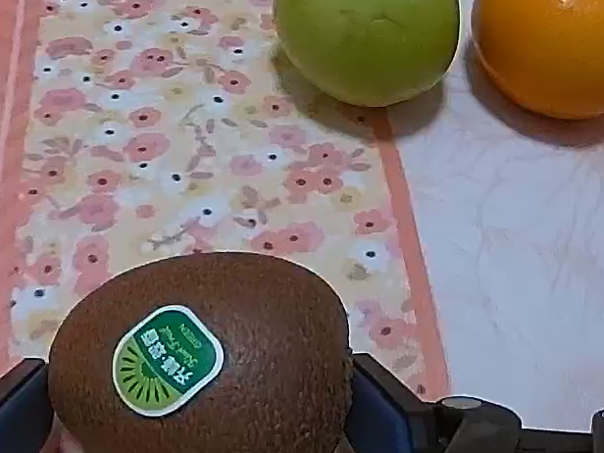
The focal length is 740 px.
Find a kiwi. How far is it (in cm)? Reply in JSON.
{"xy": [199, 386], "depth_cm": 12.7}
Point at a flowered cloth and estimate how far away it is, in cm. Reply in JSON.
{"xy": [160, 73], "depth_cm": 23.0}
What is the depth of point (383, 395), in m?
0.123
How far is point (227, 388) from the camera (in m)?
0.127
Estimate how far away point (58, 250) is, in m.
0.196
